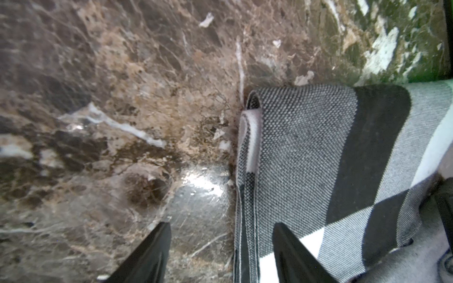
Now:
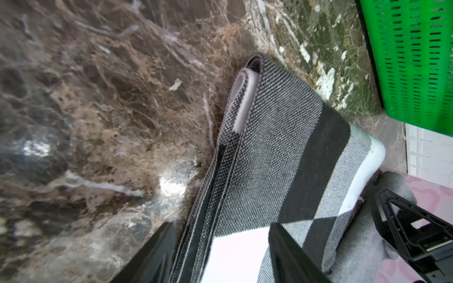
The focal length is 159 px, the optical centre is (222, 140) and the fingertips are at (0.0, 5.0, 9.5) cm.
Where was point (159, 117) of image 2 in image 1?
[186, 57]
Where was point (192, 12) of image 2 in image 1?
out of view
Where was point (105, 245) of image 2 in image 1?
[124, 194]
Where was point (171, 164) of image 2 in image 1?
[196, 117]
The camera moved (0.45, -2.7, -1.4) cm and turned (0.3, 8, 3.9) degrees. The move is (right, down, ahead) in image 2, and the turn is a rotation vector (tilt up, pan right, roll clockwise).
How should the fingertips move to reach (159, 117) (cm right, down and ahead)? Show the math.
Match in image 1: (186, 57)
Lens distortion: small
With the camera's turn undone = (186, 57) rotated by (-0.3, -8, -3.9) degrees = (156, 58)
Shift in y = 58 − 117 = -59 px
Pixels from centre = 58 − 140 = -82 px
Depth = (focal length × move down − pixels from centre × move ahead) ÷ shift = (159 × (-2.7) − (-82) × (-1.4)) ÷ (-59) = (-429.3 − 114.8) ÷ (-59) = -544.1 ÷ (-59) = 9.2 cm
Right of the camera = (x − centre x) × depth ÷ focal length = (159 − 222) × 9.2 ÷ 159 = -3.6 cm
Down from the camera = (y − centre y) × depth ÷ focal length = (117 − 140) × 9.2 ÷ 159 = -1.3 cm
From the fingertips = (right, down, depth) − fingertips = (-3.6, -1.3, 9.2) − (0.0, 5.0, 9.5) = (-3.6, -6.3, -0.3) cm
Between the fingers? no
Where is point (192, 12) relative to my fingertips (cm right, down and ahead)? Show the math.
Match in image 1: out of view, so can't triangulate
Depth by eye ≈ 9.2 cm
Right of the camera ≈ -1.7 cm
Down from the camera ≈ -7.0 cm
From the fingertips = (right, down, depth) − fingertips = (-1.7, -7.0, 9.2) − (0.0, 5.0, 9.5) = (-1.7, -12.0, -0.3) cm
Between the fingers? no
